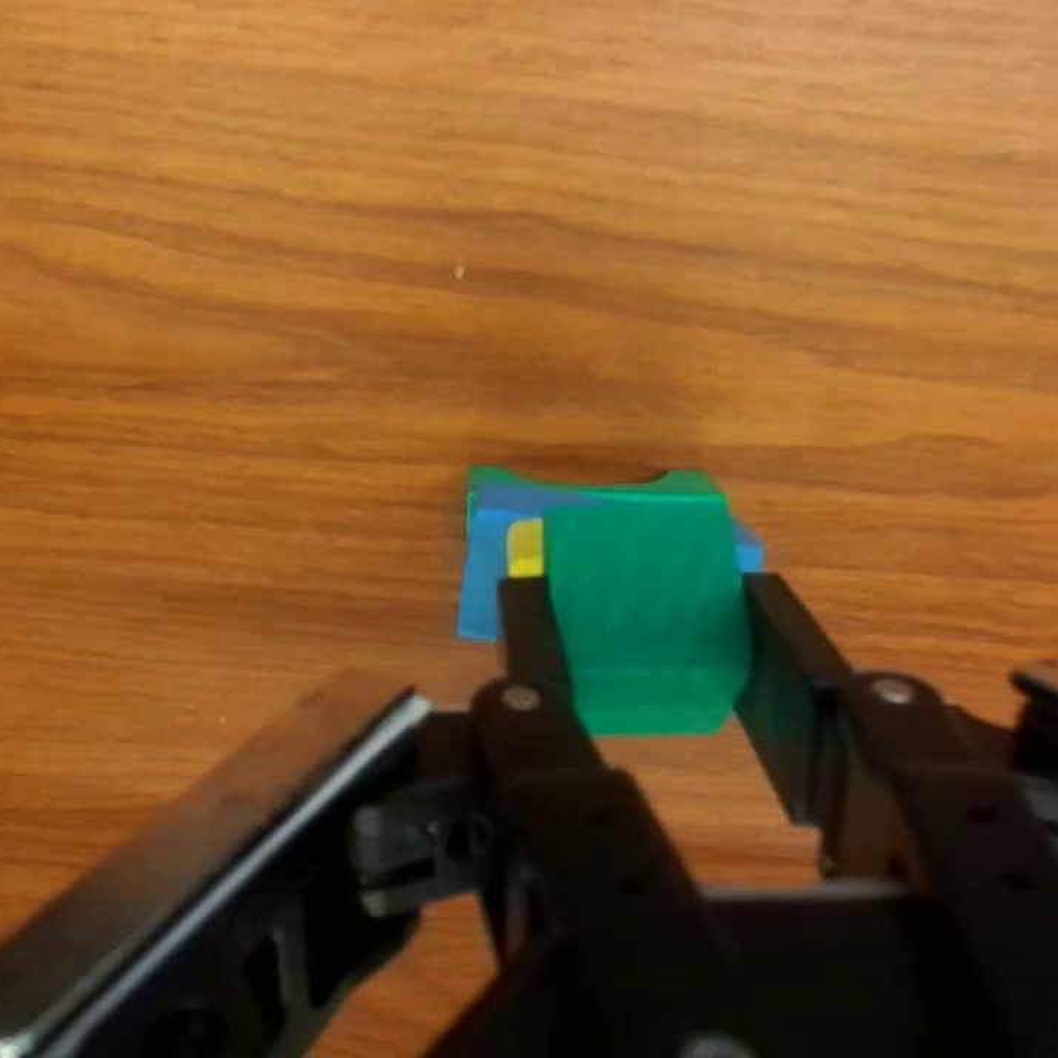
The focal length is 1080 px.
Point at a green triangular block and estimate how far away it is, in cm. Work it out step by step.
Position in the image: (647, 610)
Endpoints: (628, 493), (675, 737)
Size in the image = √((675 - 628)² + (737 - 493)²) = 248 px
True size ≈ 3.8 cm
Distance from the camera = focal length · true size / size in the image = 1080 · 3.8 / 248 = 16.5 cm
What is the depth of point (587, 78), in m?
0.246
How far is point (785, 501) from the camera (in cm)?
26.9
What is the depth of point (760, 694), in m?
0.157
